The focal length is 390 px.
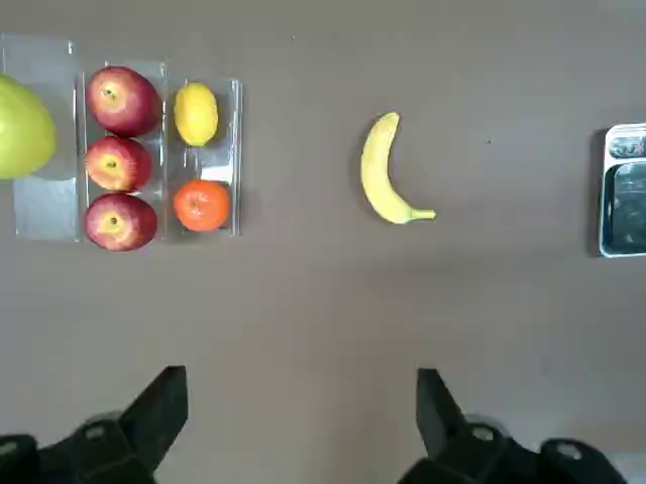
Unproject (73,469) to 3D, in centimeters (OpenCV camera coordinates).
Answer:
(-5.5, 4.9, 8.5)

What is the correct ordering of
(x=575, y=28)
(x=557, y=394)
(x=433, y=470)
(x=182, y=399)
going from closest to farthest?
(x=433, y=470)
(x=182, y=399)
(x=575, y=28)
(x=557, y=394)

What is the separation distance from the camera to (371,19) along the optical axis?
0.581 meters

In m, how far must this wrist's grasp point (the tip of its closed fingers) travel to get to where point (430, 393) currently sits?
0.054

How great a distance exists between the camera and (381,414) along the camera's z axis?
0.678 meters

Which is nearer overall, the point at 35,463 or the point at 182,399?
the point at 35,463

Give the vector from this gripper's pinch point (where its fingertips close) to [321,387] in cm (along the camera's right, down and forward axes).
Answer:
(0.3, 19.0, 51.4)

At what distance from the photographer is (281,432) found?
2.238ft

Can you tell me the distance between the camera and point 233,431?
682mm

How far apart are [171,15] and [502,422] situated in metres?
0.854

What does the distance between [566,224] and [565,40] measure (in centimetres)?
28.0

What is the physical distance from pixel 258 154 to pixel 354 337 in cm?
33.6

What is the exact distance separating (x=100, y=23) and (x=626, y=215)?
84.8 centimetres

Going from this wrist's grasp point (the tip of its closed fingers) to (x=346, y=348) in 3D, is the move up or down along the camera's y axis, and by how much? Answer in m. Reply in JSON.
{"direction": "down", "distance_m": 0.119}

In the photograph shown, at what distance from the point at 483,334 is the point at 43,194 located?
2.220 feet

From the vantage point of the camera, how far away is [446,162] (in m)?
0.615

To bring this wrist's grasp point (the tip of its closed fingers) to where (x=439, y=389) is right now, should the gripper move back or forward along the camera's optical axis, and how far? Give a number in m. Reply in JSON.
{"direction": "back", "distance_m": 0.035}

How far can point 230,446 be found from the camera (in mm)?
686

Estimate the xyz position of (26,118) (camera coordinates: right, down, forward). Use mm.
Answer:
(-303, -132, 395)

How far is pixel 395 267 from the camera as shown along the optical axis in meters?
0.640

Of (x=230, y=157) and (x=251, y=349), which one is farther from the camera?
(x=251, y=349)

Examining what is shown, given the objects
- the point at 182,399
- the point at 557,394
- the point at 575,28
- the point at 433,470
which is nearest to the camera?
the point at 433,470

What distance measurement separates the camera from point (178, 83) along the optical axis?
1.933 ft

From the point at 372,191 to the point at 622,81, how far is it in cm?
41.9

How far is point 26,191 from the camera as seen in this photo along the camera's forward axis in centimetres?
48.2

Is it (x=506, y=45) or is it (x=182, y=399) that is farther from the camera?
(x=506, y=45)

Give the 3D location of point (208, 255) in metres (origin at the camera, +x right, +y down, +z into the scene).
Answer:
(-0.188, 0.013, 0.633)
